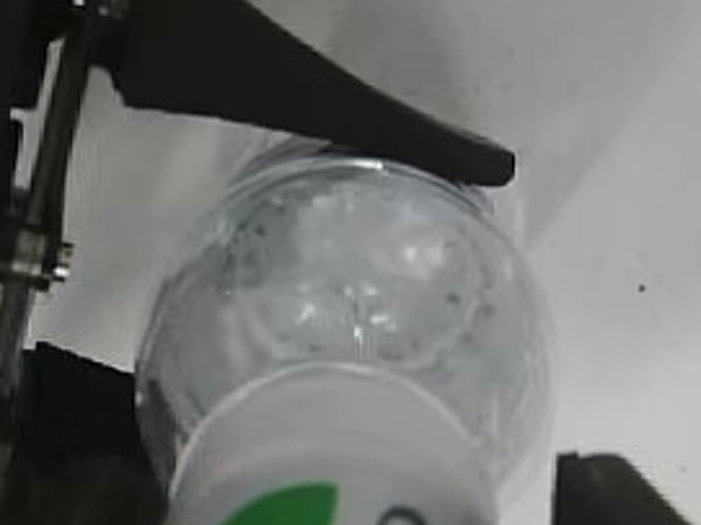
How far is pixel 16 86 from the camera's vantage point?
0.178 meters

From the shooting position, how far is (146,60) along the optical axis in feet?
0.604

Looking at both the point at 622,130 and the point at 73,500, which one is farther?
the point at 622,130

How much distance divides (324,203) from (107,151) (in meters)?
0.124

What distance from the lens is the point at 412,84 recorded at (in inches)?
10.82

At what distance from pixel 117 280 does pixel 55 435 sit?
8.5 cm

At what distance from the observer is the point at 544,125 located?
275 millimetres

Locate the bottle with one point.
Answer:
(350, 311)

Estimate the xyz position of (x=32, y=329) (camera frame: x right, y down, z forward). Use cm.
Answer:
(-7.3, 1.5, 29.1)

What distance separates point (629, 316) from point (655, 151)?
0.037 meters

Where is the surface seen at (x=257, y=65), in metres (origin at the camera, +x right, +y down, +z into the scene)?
(-0.014, -0.029, 0.190)

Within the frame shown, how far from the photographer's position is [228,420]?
0.120 metres

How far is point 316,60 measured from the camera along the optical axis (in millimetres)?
194

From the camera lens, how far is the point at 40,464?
0.661 feet

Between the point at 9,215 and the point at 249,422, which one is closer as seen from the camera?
the point at 249,422

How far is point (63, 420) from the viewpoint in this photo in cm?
21.2

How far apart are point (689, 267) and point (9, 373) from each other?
15.0cm

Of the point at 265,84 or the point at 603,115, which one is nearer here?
the point at 265,84
